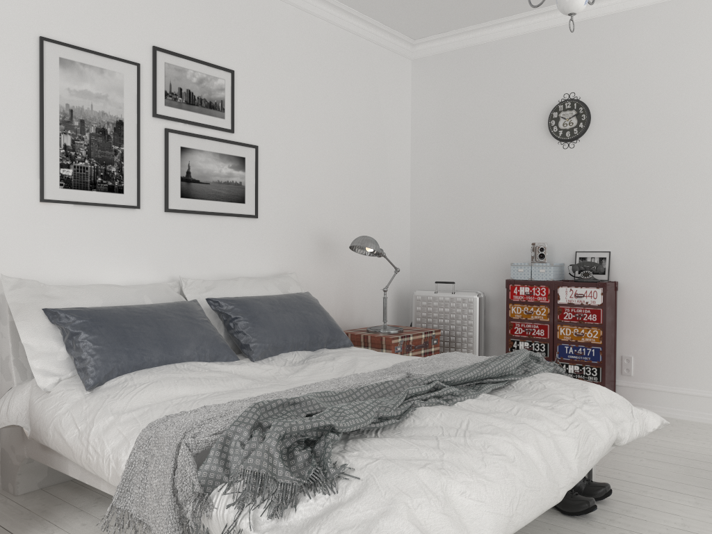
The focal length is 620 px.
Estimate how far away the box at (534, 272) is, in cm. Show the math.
Edge pixels: (510, 271), (563, 271)
True size: about 40.8 cm
Size in pixels = 563 - 510 = 53 px
Depth = focal length * true size / size in pixels = 620 * 40.8 / 53 = 477.3 cm
